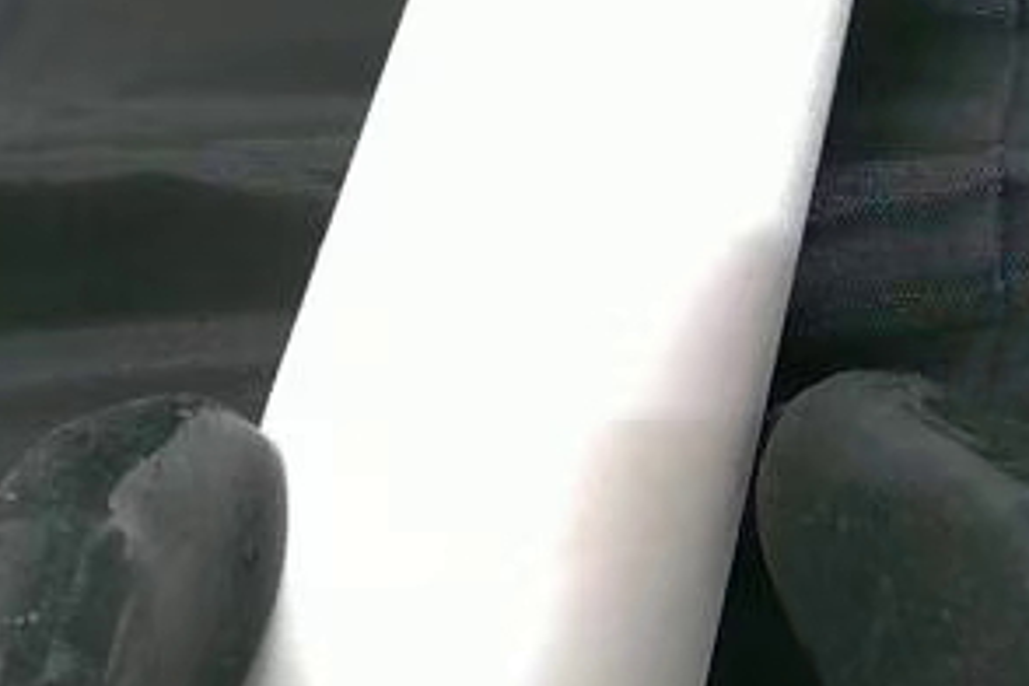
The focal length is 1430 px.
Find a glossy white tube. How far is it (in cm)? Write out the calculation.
Pixel: (516, 400)
Edges: (301, 317), (757, 408)
Apparent size = √((757 − 301)² + (408 − 317)²) = 465 px
Actual size ≈ 3.6 cm
Distance = focal length × actual size / apparent size = 1430 × 3.6 / 465 = 11.1 cm
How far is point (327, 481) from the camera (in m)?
0.104
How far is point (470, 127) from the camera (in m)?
0.116
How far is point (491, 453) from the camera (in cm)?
10.2
